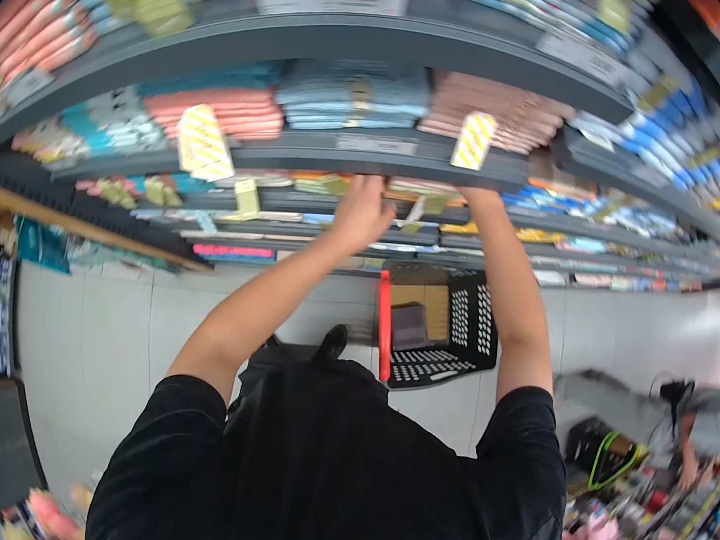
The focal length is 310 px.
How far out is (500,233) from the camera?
41.3 centimetres

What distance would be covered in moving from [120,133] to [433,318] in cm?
147.8

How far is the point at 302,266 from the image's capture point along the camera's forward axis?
39.5 centimetres

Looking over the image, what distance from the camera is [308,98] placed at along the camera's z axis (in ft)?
0.999

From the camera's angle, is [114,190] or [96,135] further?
[114,190]

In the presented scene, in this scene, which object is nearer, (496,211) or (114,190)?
(496,211)

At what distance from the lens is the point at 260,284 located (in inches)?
14.55

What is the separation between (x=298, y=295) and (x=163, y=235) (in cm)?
84.6

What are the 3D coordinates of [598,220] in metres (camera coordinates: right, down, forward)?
(0.614, -0.126, 0.601)

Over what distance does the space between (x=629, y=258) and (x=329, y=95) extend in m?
1.426

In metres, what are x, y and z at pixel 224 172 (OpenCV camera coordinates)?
(-0.177, -0.128, 0.358)

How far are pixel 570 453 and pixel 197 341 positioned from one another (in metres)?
2.802

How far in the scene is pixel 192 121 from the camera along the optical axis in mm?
295

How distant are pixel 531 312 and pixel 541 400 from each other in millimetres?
121

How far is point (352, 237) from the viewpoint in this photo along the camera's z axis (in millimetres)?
421

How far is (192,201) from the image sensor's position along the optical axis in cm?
58.6

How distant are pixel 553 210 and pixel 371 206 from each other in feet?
1.421

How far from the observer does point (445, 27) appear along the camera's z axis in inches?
6.69

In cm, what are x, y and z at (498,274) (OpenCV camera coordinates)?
(20.3, 0.7, 41.5)

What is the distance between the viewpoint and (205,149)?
326mm
